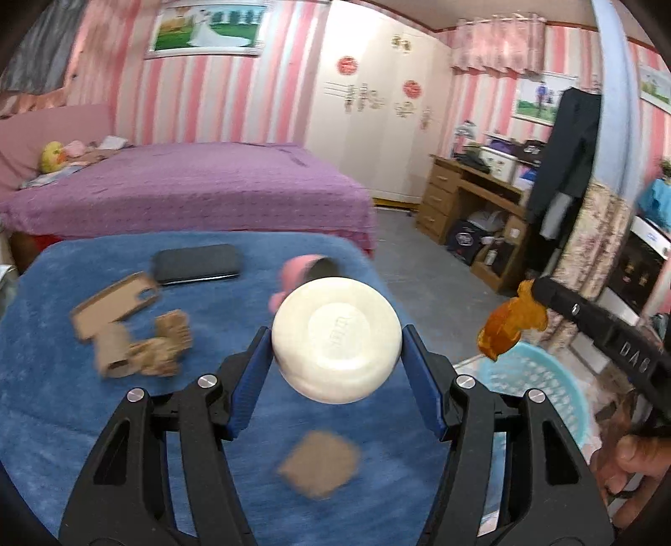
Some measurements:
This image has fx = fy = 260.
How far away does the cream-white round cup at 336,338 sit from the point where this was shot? 100 mm
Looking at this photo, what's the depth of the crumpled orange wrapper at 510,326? 147 mm
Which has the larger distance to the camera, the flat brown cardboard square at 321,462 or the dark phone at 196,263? the dark phone
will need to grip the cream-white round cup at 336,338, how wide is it 55 mm
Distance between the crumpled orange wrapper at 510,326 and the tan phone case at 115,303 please 453 mm
